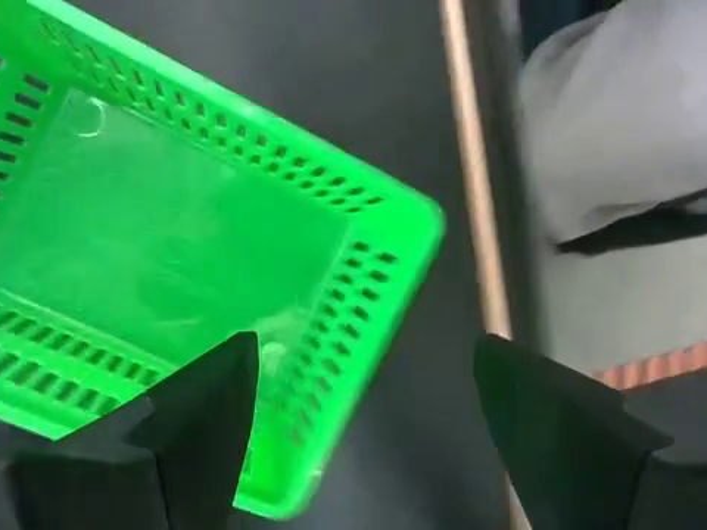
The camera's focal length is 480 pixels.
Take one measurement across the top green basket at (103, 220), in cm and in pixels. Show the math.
Real size ~ 11.5 cm
Edge pixels: (44, 435), (200, 77)
Size in the image = sqrt((200 - 44)**2 + (435 - 77)**2) = 391 px
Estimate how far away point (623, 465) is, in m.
0.06
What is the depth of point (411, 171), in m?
0.21
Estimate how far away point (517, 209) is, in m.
0.22
